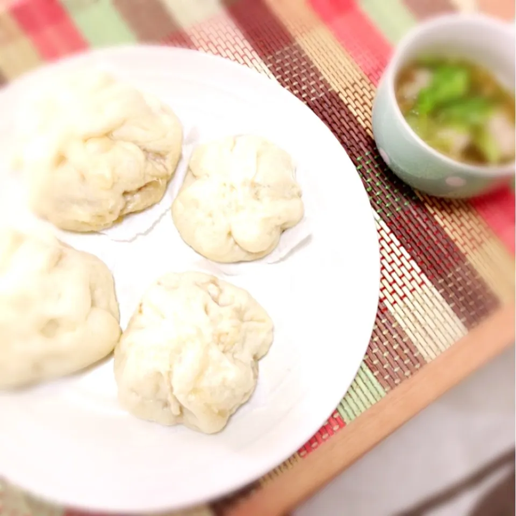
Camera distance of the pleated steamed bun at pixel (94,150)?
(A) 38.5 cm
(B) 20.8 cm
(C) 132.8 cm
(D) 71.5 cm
(A) 38.5 cm
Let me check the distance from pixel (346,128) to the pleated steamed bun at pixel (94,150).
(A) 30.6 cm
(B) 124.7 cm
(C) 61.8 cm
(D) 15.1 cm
(D) 15.1 cm
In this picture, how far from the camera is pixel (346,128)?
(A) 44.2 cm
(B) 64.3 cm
(A) 44.2 cm
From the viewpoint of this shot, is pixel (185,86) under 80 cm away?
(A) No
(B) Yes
(B) Yes
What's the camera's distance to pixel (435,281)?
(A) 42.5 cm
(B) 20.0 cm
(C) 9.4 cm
(A) 42.5 cm
